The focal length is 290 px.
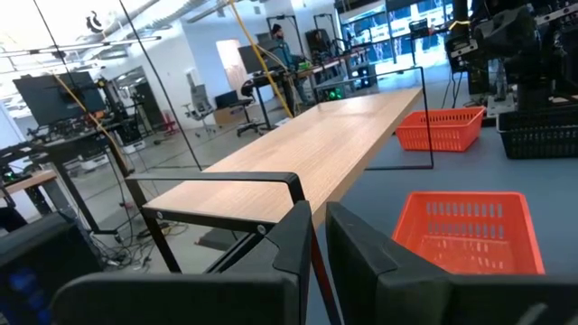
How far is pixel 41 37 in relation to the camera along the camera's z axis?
3.69 meters

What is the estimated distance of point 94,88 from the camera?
2.34 metres

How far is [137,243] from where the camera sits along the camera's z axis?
2.29 m

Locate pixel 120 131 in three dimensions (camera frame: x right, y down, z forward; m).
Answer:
(-1.557, -0.310, 2.645)

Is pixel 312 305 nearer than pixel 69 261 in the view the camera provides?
Yes

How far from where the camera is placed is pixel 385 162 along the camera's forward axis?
0.63 metres

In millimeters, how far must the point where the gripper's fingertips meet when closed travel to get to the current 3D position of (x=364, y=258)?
46

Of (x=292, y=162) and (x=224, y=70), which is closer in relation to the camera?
(x=292, y=162)

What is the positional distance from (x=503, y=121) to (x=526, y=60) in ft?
0.49

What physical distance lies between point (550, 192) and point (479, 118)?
25.2 centimetres

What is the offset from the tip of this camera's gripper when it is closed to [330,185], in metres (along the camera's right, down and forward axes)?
(0.024, -0.002, 0.142)

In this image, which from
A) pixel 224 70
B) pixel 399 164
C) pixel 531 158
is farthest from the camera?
pixel 224 70

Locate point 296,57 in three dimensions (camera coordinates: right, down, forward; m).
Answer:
(0.077, -1.600, 4.325)

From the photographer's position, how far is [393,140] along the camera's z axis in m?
0.73

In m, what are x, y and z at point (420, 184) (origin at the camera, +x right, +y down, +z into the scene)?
(0.221, 0.033, 0.500)

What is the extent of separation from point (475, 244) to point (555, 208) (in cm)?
12.3

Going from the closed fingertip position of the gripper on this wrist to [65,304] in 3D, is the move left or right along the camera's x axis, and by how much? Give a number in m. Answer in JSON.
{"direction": "left", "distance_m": 0.038}

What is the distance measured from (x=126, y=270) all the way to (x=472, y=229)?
215.4 cm

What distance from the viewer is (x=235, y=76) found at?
4.91 meters

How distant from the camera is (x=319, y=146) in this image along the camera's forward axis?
1.186 ft

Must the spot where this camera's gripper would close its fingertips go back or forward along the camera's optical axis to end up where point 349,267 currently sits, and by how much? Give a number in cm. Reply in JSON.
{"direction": "back", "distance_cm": 3.3}

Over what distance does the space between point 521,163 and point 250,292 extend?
581mm

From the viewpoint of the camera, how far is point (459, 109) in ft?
2.06

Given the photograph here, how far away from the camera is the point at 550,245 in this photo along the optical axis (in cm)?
31.1

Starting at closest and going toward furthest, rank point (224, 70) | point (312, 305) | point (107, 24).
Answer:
point (312, 305) → point (107, 24) → point (224, 70)

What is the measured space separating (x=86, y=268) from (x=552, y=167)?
2.24m

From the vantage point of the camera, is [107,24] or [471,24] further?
[107,24]
